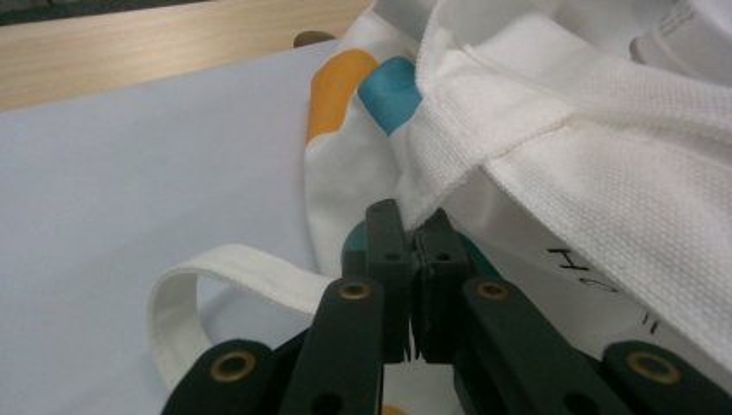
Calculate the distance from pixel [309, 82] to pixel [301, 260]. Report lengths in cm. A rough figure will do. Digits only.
15
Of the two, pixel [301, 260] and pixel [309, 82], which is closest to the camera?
pixel [301, 260]
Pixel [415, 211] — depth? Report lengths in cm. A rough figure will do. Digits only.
10
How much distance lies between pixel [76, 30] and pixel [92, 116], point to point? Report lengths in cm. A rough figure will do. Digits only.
11
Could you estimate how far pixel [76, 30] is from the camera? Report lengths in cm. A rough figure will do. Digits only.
28
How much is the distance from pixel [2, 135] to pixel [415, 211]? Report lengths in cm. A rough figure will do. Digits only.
24
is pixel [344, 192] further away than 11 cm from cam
Yes.
